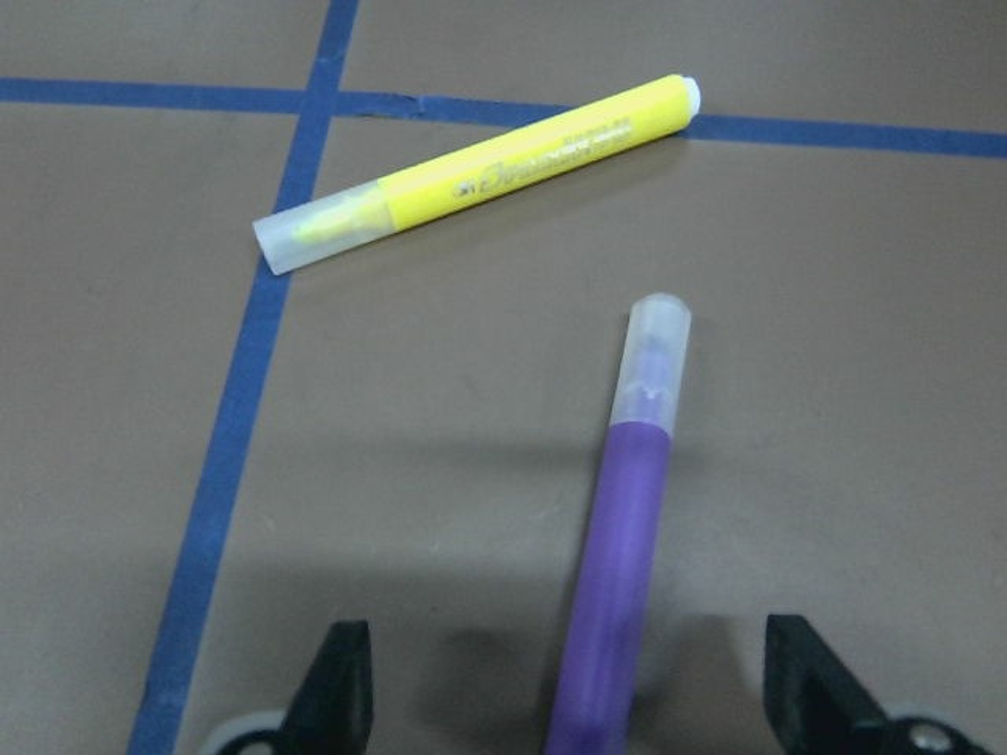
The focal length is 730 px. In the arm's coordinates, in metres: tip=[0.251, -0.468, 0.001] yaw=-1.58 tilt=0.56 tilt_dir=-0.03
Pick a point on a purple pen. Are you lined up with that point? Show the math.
Purple pen: at (589, 722)
Where the gripper would land: (564, 641)
Gap right in the image ~ 0.004 m
Gap up in the image ~ -0.016 m
Image right, in the arm's axes = (cos(yaw), sin(yaw)) = (cos(-1.58), sin(-1.58)) = (-0.009, -1.000)
Image up, in the arm's axes = (-sin(yaw), cos(yaw)) = (1.000, -0.009)
Move = gap right * image right + gap up * image up = 0.004 * (-0.009, -1.000) + (-0.016) * (1.000, -0.009) = (-0.016, -0.004) m
Target = tip + move = (0.251, -0.468) + (-0.016, -0.004) = (0.235, -0.472) m
Distance to move = sqrt((-0.016)**2 + (-0.004)**2) = 0.016 m
Lined up (within 0.02 m)? 0.016 < 0.02, so yes
